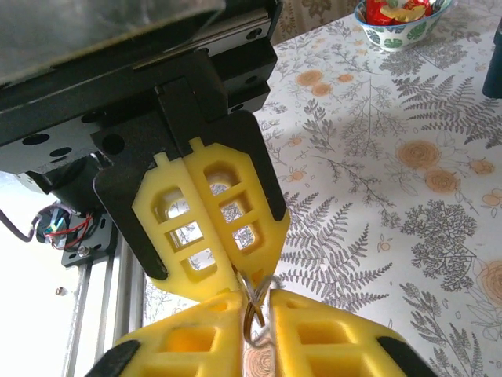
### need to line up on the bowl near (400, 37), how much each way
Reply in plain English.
Translate 198 millimetres right and 83 millimetres up.

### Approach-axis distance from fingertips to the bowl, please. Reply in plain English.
379 millimetres forward.

